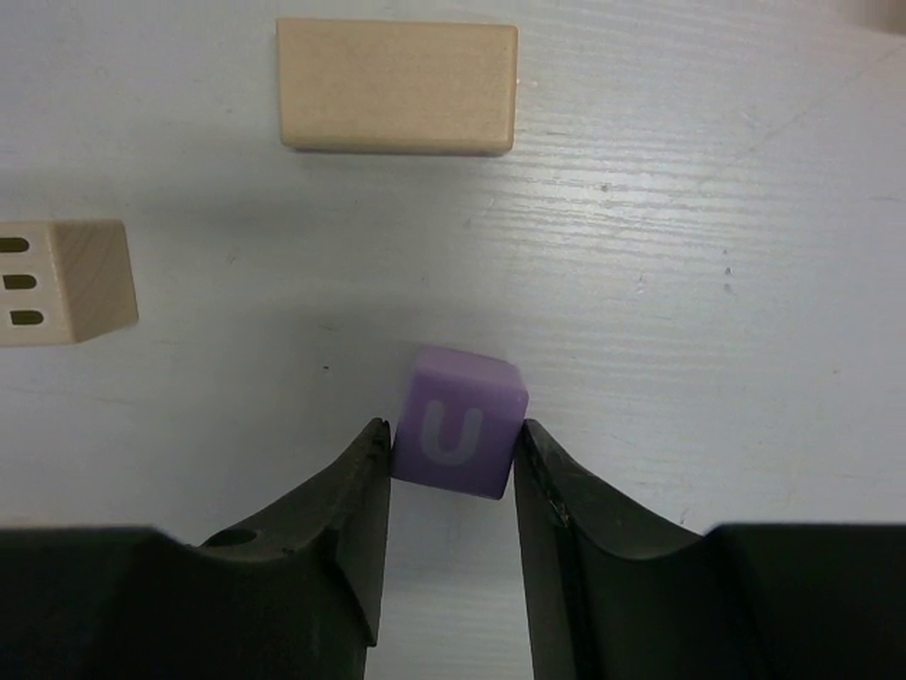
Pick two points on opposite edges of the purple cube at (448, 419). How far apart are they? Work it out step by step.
True span ≈ 2.8 cm
Edges: (402, 408), (515, 436)
Apparent span = √((515 - 402)² + (436 - 408)²) = 116 px
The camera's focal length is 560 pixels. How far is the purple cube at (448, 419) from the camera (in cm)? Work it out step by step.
Distance from the camera = focal length · true span / apparent span = 560 · 2.8 / 116 = 13.5 cm
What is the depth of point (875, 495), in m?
0.178
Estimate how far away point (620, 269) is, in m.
0.160
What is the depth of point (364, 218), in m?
0.156
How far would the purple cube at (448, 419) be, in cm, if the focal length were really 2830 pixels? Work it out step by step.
Distance from the camera = focal length · true span / apparent span = 2830 · 2.8 / 116 = 68.3 cm
